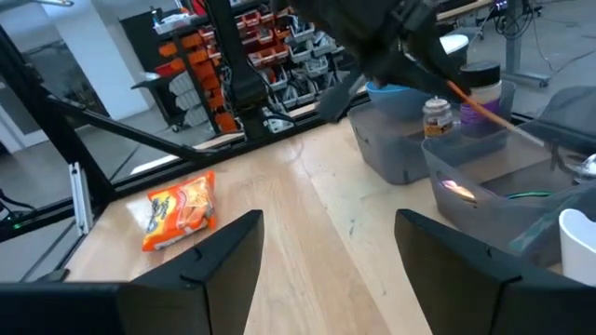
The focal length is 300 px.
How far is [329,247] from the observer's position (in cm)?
34.5

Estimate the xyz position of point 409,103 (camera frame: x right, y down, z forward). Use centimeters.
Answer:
(19.0, -11.3, 51.9)

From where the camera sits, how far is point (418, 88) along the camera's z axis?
0.884ft

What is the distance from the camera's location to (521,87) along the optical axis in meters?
2.49

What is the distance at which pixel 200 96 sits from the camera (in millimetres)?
2553

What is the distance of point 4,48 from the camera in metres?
0.51

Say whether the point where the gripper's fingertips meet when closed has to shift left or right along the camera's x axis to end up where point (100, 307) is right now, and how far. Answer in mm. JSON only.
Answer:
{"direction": "left", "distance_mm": 34}

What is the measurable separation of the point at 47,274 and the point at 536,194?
669 mm

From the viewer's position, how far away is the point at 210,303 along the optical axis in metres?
0.06

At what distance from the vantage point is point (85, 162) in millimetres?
614

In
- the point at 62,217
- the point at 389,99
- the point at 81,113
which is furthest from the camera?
the point at 62,217

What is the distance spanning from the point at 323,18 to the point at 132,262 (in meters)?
0.41

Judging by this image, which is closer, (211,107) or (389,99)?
(389,99)

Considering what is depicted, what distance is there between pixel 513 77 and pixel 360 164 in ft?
9.43

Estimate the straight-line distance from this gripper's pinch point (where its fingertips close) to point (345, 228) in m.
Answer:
0.26

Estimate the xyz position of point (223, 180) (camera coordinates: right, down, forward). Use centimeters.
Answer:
(-14.8, 2.2, 58.6)

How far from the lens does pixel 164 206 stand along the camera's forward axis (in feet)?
1.57

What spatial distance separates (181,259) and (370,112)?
18.09 inches

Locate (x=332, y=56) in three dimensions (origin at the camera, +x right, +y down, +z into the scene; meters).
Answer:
(0.248, -0.844, 2.247)

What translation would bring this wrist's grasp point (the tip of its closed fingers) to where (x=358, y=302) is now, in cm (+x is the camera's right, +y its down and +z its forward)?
(4.2, 10.3, 16.2)

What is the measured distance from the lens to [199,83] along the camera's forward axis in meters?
2.49

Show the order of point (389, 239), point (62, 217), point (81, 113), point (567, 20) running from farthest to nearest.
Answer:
point (567, 20), point (62, 217), point (81, 113), point (389, 239)

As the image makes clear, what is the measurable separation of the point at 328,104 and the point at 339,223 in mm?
168

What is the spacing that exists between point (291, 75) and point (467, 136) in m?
2.00

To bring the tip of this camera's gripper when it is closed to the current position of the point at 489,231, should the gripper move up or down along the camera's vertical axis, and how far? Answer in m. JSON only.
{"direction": "down", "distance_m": 0.035}

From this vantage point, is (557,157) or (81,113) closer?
(557,157)

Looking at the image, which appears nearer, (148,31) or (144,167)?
(144,167)
